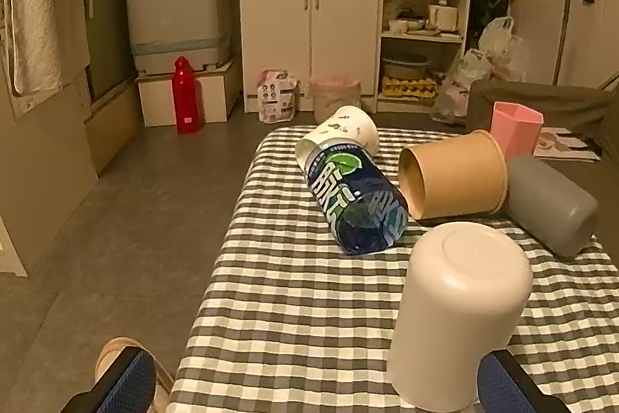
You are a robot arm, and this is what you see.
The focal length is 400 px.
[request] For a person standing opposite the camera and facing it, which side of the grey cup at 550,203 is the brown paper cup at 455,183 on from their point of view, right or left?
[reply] right
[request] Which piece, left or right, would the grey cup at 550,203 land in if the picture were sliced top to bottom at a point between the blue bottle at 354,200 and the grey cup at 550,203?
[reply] right
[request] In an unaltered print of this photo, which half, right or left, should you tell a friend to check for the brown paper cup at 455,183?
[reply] right
